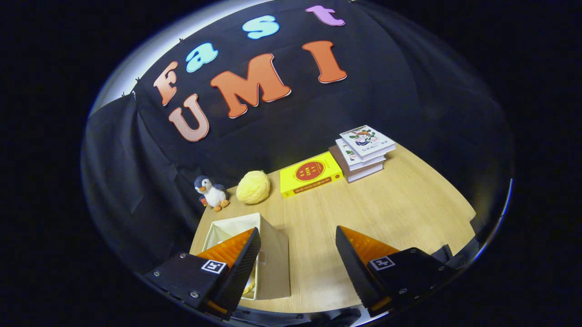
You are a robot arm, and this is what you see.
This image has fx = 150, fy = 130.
Input: Suppose the small penguin plush near <211, 192> stays put and the yellow book near <310, 174> gets nudged toward it. Seen from the camera, does the yellow book near <310, 174> slide left or right?
Output: left
Input: A point further along the ray from the small penguin plush near <211, 192> past the yellow book near <310, 174> lies on which side of the yellow book near <310, 174>, right or left?
Output: right
